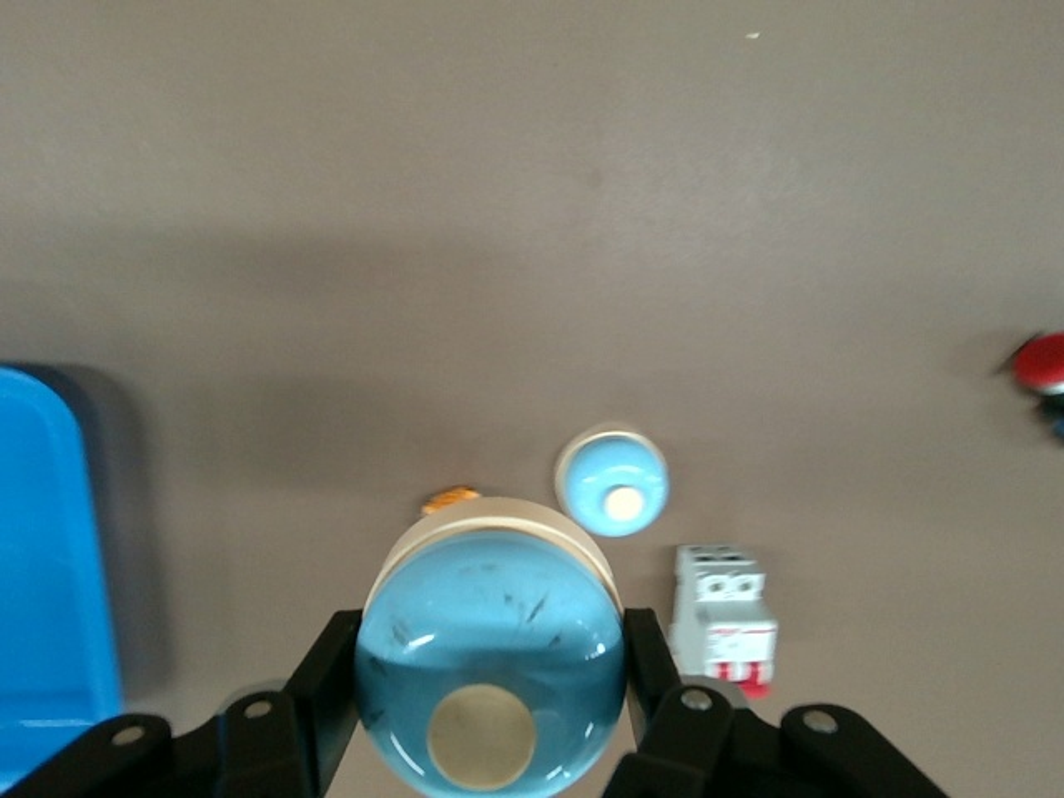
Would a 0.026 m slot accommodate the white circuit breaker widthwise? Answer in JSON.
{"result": false}

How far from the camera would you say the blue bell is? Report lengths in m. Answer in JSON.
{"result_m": 0.120}

